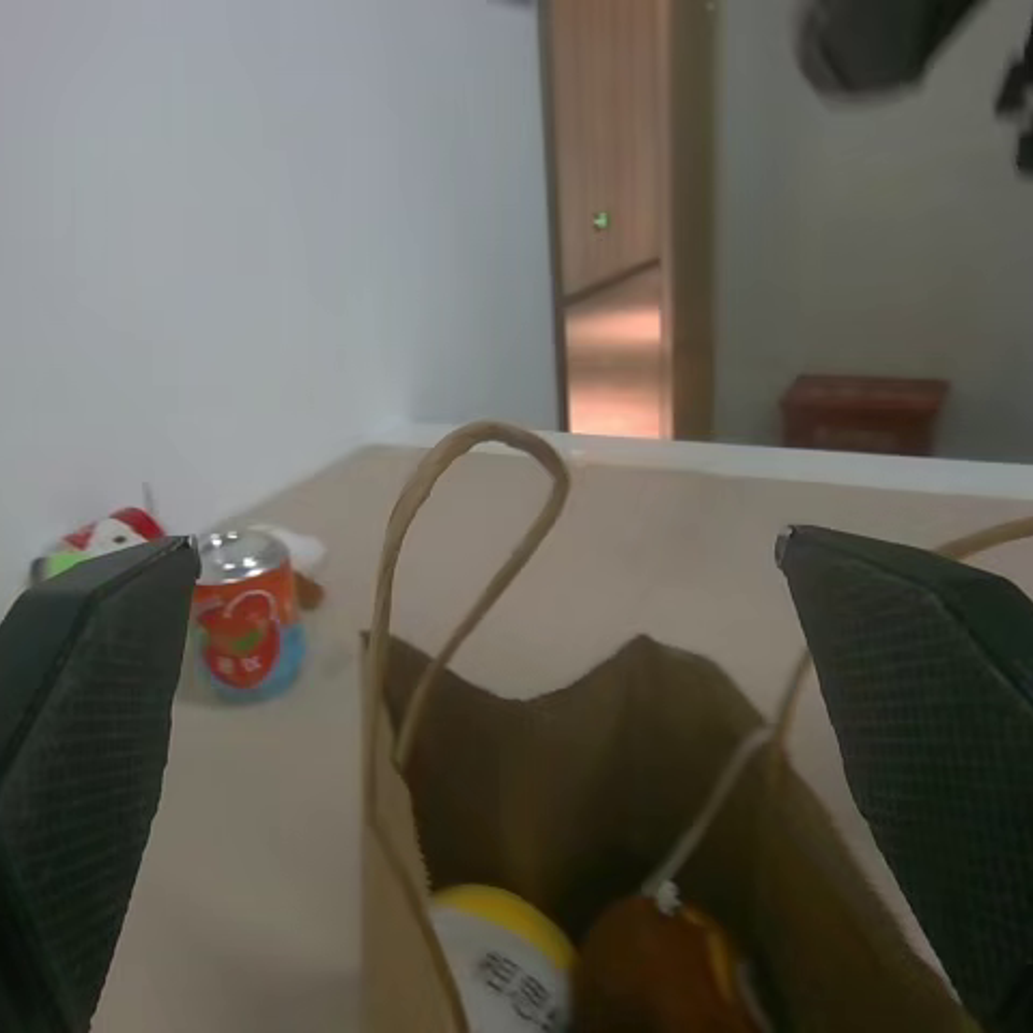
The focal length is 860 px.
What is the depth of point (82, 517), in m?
0.633
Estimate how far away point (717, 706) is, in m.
0.247
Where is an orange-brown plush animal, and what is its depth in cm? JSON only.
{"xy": [659, 963], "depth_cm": 22.3}
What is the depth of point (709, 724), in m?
0.250
